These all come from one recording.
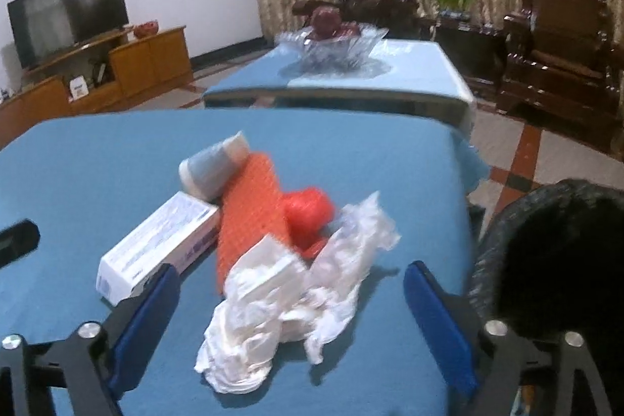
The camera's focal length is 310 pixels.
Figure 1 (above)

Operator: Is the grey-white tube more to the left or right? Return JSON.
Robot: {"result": "left"}
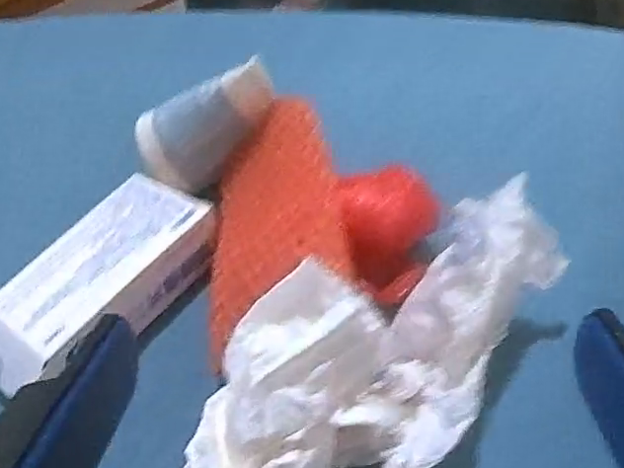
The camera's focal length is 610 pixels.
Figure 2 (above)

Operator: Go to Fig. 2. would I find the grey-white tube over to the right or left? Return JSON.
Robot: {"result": "left"}
